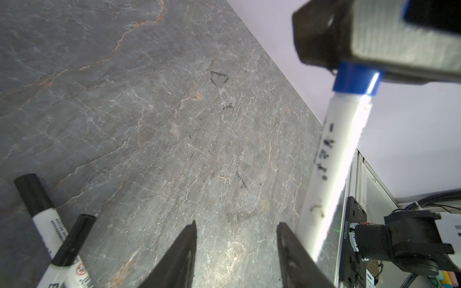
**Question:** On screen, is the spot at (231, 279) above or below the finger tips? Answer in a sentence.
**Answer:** In the picture, the spot at (231, 279) is below the finger tips.

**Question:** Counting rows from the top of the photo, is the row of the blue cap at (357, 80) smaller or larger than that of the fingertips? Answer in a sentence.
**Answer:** The row number is smaller for the blue cap at (357, 80).

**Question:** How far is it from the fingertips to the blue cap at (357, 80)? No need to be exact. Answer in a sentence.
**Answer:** From the end effector fingertips to the blue cap at (357, 80) it is 9 centimeters.

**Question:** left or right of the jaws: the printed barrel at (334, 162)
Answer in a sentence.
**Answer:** The printed barrel at (334, 162) lies to the gripper's right.

